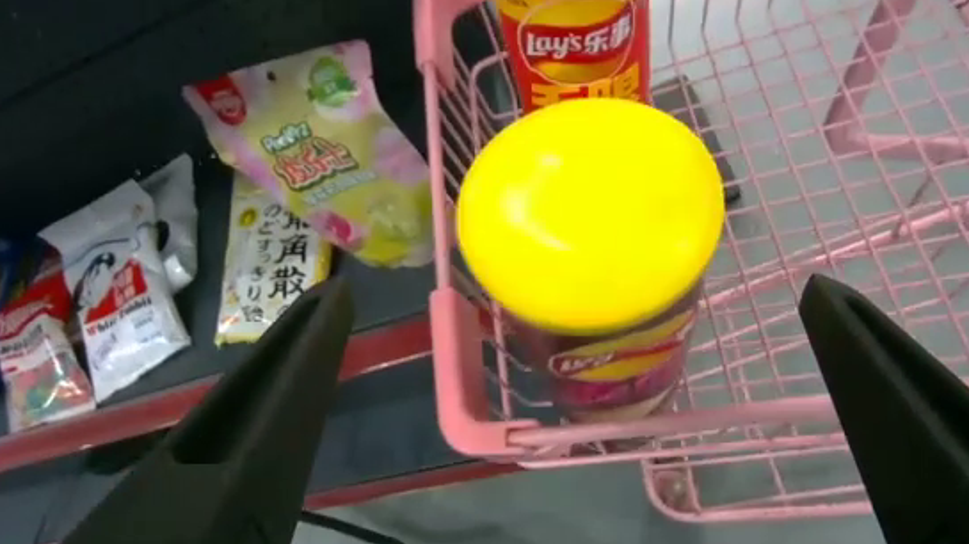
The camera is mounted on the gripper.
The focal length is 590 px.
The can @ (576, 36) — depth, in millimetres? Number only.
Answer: 241
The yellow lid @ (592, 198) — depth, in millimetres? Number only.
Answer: 142
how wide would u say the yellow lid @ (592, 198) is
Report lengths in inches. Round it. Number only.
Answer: 3
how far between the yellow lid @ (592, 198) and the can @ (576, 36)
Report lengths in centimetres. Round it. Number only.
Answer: 13
